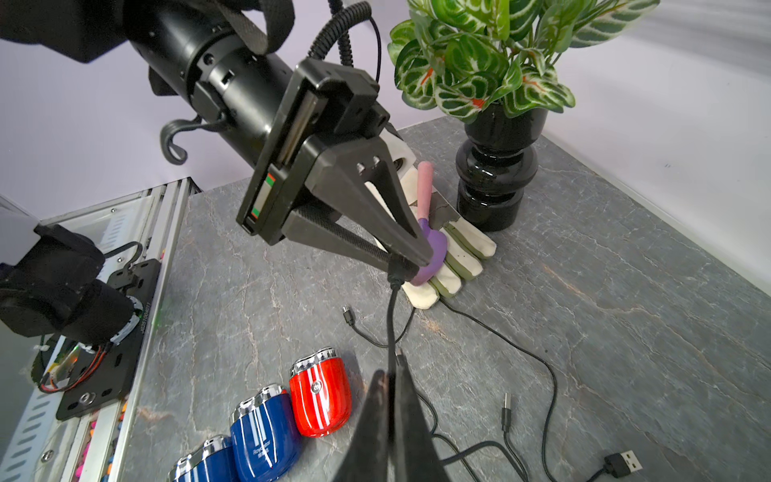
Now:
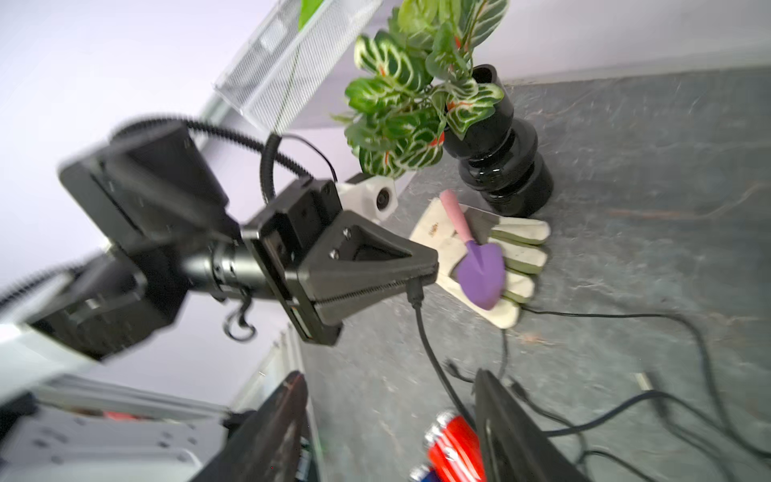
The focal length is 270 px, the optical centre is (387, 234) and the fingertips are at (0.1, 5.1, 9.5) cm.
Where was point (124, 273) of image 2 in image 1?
out of view
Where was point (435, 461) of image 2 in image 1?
[295, 388]
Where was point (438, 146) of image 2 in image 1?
[477, 109]
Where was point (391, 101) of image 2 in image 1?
[474, 23]
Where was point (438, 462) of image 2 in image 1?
[299, 390]
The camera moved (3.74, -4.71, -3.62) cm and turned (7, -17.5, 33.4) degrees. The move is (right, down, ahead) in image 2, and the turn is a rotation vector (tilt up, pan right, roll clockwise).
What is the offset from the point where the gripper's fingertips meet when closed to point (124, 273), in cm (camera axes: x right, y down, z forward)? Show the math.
In image 1: out of view, so can't triangulate
Depth by eye: about 17.2 cm
Right of the camera = (x - centre x) * depth / focal length = (124 - 387) * 17.2 / 270 = -16.8 cm
Down from the camera = (y - centre y) * depth / focal length = (273 - 234) * 17.2 / 270 = 2.5 cm
Offset = (right, down, depth) - fingertips = (-16.8, 2.5, 17.2) - (0.1, 5.1, 9.5) = (-16.9, -2.6, 7.7) cm
Between the fingers? no
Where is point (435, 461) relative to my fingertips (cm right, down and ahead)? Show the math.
In image 1: (295, 388)
Lens distortion: small, but non-square pixels can throw off triangulation
Depth by eye: about 28.6 cm
Right of the camera: about 5.1 cm
Down from the camera: about 22.4 cm
Offset = (right, down, depth) - fingertips = (5.1, 22.4, 28.6) - (0.1, 5.1, 9.5) = (5.0, 17.3, 19.1) cm
Between the fingers? no
